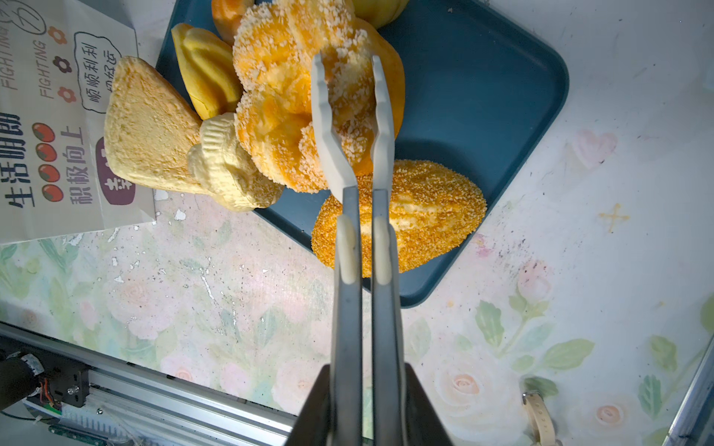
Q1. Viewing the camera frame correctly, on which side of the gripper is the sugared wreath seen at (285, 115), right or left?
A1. left

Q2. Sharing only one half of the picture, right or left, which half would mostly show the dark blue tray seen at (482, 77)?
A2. right

